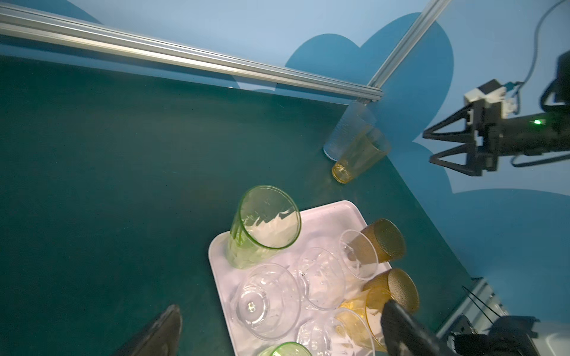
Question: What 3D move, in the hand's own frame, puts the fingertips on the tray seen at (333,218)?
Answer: right by 12.5 centimetres, down by 18.3 centimetres, forward by 33.5 centimetres

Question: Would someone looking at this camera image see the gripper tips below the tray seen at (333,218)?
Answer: yes

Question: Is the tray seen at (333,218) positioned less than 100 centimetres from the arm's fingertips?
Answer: yes

